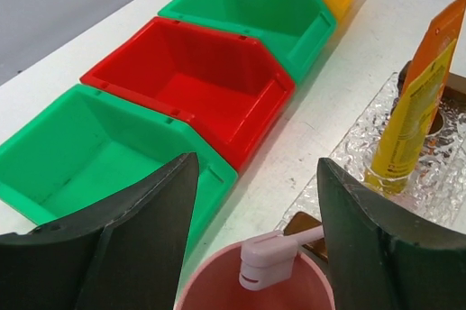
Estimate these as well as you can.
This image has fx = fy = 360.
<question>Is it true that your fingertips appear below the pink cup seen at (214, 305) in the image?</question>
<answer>No</answer>
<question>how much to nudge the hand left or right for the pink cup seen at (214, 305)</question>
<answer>Left by 2.5 cm</answer>
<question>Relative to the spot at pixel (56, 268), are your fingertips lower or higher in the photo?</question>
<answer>Higher</answer>
